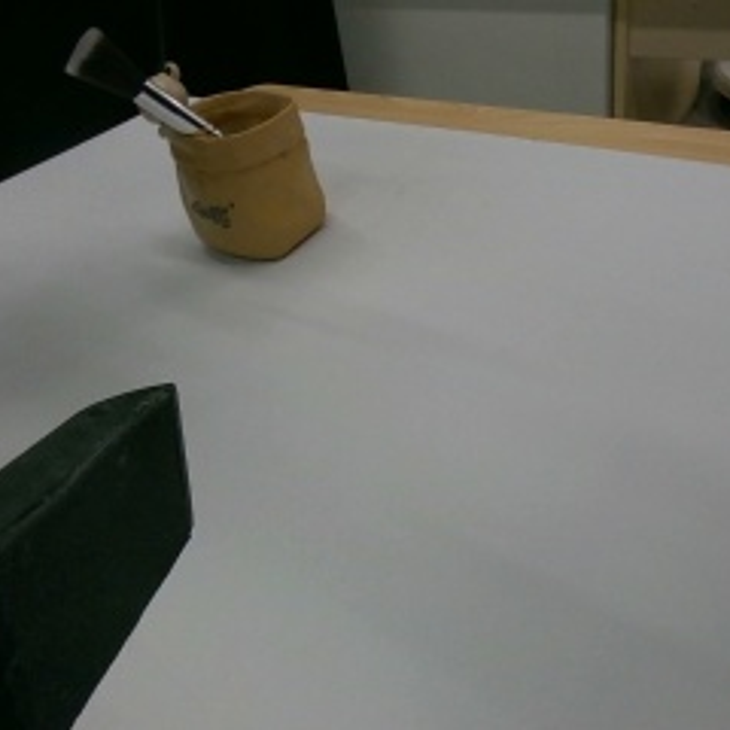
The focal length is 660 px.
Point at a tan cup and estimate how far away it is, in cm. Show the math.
Location: (244, 171)
Edge pixels: (184, 196), (309, 157)
Span in the image = √((309 - 184)² + (196 - 157)²) = 131 px
Physical span ≈ 7.5 cm
Depth = focal length · physical span / span in the image = 660 · 7.5 / 131 = 37.8 cm
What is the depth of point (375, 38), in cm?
166.1
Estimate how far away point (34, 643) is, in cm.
6.1
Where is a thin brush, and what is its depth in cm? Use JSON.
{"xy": [98, 65], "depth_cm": 31.5}
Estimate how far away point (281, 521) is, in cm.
24.5
